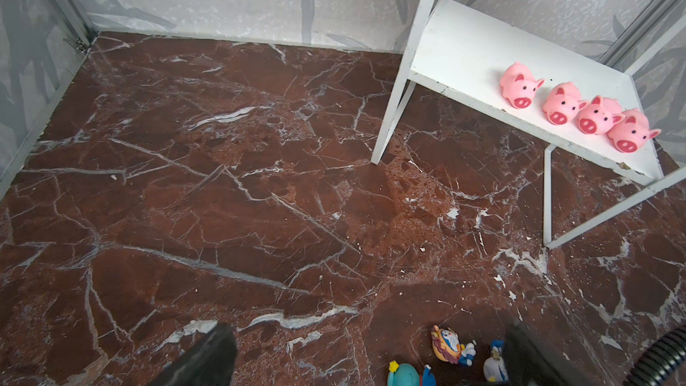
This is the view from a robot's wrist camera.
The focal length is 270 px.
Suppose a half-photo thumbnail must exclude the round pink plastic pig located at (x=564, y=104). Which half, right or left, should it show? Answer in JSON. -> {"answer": "left"}
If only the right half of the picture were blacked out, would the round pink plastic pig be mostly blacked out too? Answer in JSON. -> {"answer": "yes"}
